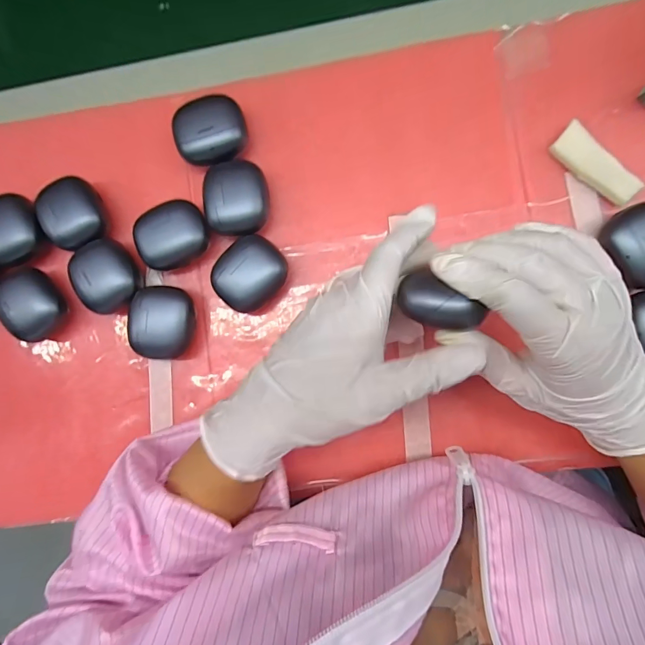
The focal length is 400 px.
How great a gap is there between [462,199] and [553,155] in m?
0.074

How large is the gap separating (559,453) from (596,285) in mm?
152

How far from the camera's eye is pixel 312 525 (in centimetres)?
22.8

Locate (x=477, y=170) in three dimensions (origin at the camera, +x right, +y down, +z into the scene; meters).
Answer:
(0.120, -0.118, 0.309)

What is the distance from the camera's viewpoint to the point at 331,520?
0.232 m

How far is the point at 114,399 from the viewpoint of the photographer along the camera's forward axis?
333 mm

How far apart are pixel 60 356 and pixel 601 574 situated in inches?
15.38

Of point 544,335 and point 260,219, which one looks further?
point 260,219

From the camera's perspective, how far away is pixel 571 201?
11.95 inches

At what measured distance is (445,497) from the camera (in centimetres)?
22.3

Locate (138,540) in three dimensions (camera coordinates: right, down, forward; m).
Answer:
(-0.106, 0.125, 0.229)

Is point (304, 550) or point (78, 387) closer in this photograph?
point (304, 550)

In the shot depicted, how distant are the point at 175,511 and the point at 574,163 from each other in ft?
1.187

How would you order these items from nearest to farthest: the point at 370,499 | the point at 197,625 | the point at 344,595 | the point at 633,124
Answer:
the point at 197,625
the point at 344,595
the point at 370,499
the point at 633,124

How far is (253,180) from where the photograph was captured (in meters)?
0.308

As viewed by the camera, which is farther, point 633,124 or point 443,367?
point 633,124

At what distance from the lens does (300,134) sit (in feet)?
1.075

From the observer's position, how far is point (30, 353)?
339mm

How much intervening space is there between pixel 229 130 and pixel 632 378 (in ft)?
1.022

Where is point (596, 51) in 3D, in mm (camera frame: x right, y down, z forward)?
(209, -206, 304)

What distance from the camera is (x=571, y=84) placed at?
1.006ft

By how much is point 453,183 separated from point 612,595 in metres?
0.268

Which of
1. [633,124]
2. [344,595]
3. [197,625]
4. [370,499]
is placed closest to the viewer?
[197,625]
